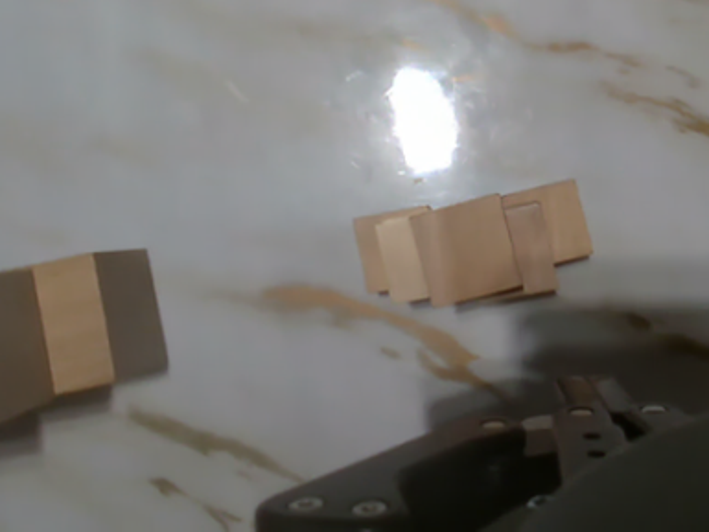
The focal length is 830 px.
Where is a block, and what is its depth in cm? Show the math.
Location: (557, 197)
Edge pixels: (538, 188), (557, 261)
Apparent size = √((557 − 538)² + (261 − 188)²) = 75 px
Actual size ≈ 2.9 cm
Distance = focal length × actual size / apparent size = 830 × 2.9 / 75 = 32.1 cm
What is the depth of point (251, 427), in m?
0.350
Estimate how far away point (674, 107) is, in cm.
34.5
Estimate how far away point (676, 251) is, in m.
0.345
